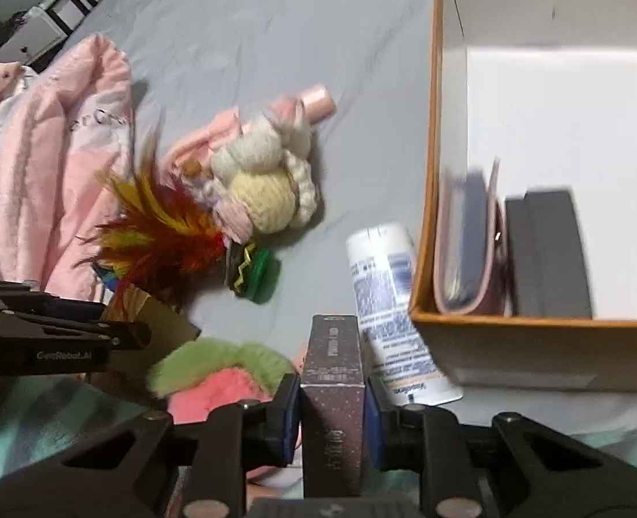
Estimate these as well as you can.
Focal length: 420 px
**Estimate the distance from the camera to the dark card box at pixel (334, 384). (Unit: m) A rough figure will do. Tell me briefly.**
0.12 metres, roughly.

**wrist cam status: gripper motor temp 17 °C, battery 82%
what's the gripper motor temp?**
The gripper motor is at 17 °C.

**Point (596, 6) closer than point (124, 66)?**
Yes.

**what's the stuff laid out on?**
Most of it is on a light grey cloth-like surface.

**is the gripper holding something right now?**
Yes, it has a narrow dark box between its jaws.

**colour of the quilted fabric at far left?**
Light pink

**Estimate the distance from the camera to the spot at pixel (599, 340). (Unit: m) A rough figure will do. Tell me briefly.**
Somewhere near 0.12 metres.

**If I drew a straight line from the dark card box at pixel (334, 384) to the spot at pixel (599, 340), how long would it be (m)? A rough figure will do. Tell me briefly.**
Around 0.09 metres, point to point.

